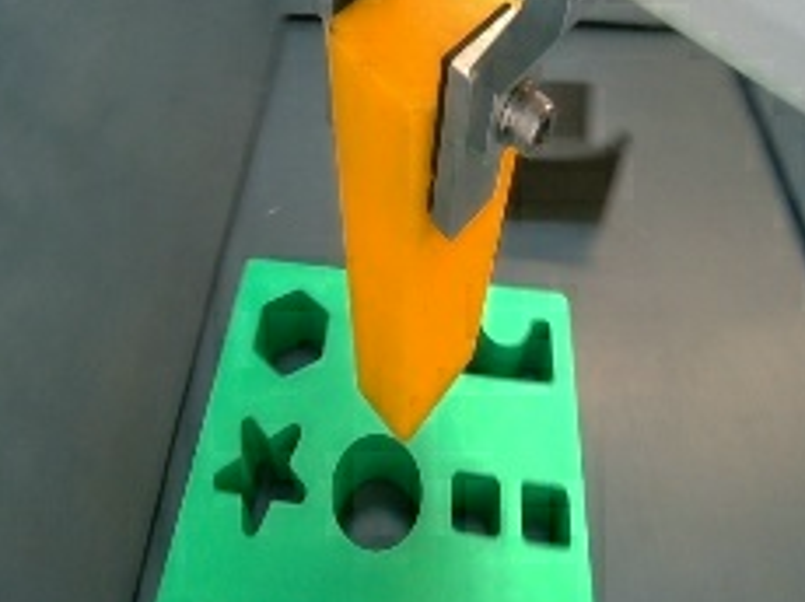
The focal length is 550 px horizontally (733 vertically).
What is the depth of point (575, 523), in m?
0.303
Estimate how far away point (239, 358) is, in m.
0.362
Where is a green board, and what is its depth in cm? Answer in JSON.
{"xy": [313, 551], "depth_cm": 30.1}
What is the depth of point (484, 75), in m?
0.107
